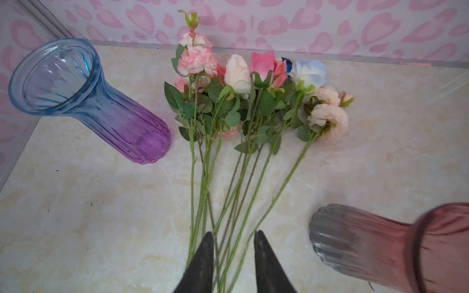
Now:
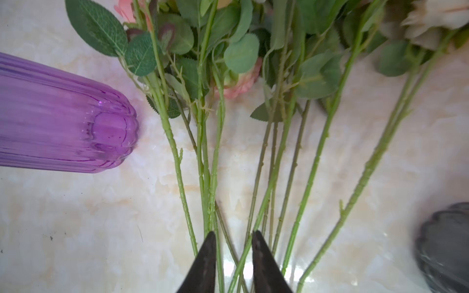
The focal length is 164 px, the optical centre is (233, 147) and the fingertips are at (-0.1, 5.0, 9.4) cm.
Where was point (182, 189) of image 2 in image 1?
[191, 180]
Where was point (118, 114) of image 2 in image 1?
[163, 133]
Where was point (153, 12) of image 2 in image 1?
[197, 94]
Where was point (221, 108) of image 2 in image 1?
[219, 141]
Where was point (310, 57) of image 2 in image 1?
[263, 125]
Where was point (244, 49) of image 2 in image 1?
[235, 117]
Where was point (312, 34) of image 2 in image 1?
[266, 116]
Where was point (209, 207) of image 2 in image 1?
[204, 195]
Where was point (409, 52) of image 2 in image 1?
[309, 131]
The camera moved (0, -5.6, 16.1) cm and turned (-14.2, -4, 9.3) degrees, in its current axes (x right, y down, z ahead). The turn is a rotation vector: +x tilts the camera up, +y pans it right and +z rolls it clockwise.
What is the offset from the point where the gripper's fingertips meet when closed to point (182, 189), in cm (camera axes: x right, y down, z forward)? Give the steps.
In image 1: (191, 180)
Lens distortion: small
With the camera's turn undone = (191, 180) rotated by (14.2, 4, -9.3) degrees = (206, 144)
Disparity in y = 144 - 189 = -45 px
Pixels from centre = 144 - 147 = -3 px
Depth = (focal length · move down - pixels from centre · move ahead) / disparity = (164 · (-5.6) - (-3) · 16.1) / (-45) = (-918.4 - (-48.3)) / (-45) = -870.1 / (-45) = 19.3 cm
Right of the camera ≈ -6.0 cm
Down from the camera ≈ 4.7 cm
Offset = (right, down, depth) - fingertips = (-6.0, 4.7, 19.3) - (-0.1, 5.0, 9.4) = (-5.9, -0.3, 9.9) cm
If I closed now, would that point be between the fingertips? no
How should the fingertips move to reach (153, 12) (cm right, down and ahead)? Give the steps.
In image 1: (197, 94)
Lens distortion: small, but non-square pixels can throw off triangulation
Estimated depth ≈ 14.9 cm
Right of the camera ≈ -7.2 cm
Down from the camera ≈ -11.6 cm
Offset = (right, down, depth) - fingertips = (-7.2, -11.6, 14.9) - (-0.1, 5.0, 9.4) = (-7.1, -16.6, 5.5) cm
If I closed now, would that point be between the fingertips? no
